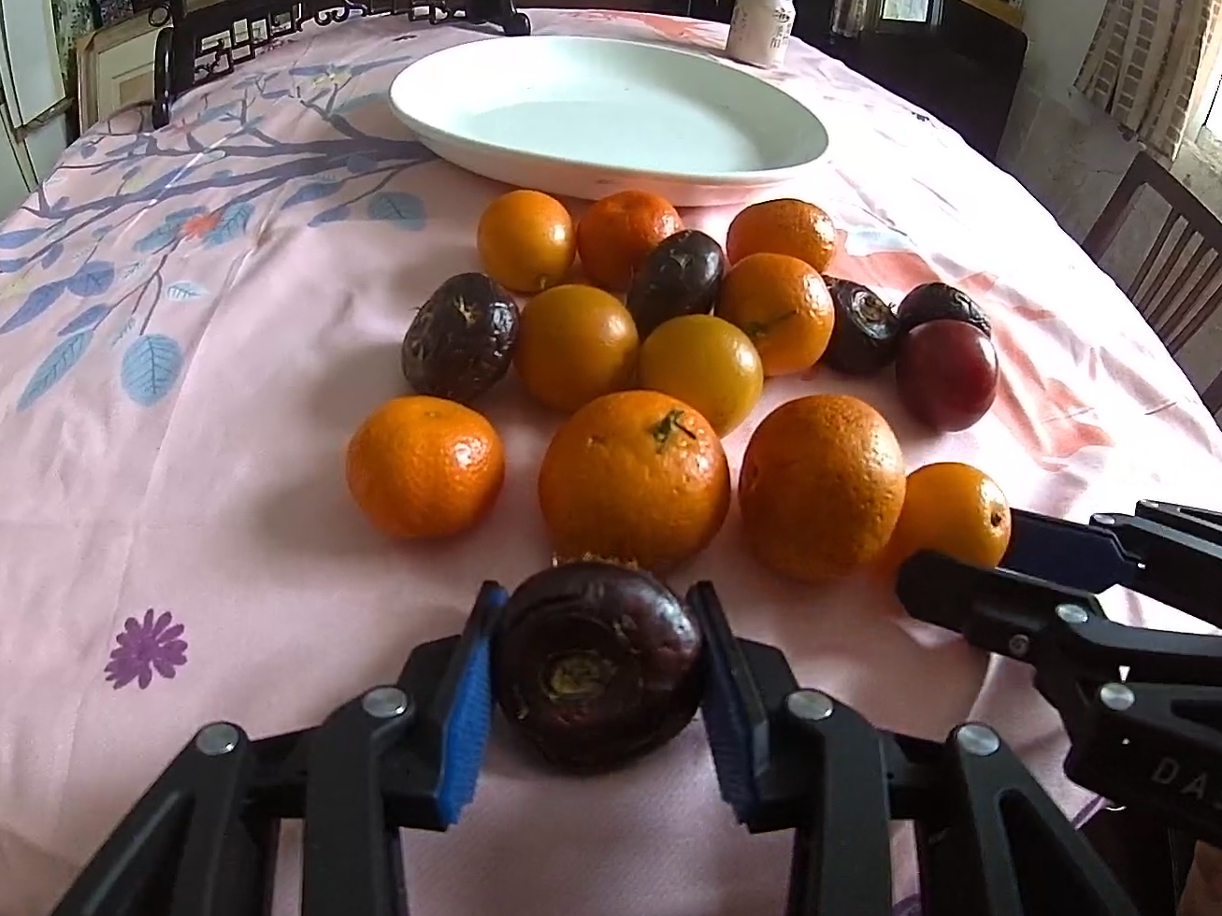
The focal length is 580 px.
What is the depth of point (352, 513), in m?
0.140
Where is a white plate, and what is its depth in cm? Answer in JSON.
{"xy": [560, 115], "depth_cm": 30.9}
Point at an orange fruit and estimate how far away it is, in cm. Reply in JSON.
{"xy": [826, 469], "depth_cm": 11.8}
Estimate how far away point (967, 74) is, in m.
1.022
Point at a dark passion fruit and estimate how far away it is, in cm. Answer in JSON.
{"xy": [596, 680], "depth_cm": 9.4}
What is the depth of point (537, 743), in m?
0.095
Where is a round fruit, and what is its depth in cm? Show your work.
Location: (633, 482)
Opposite edges: (541, 465), (729, 493)
Span in pixels = √((729 - 541)² + (493 - 465)²) = 190 px
Physical span ≈ 4.2 cm
Depth = focal length · physical span / span in pixels = 580 · 4.2 / 190 = 12.8 cm
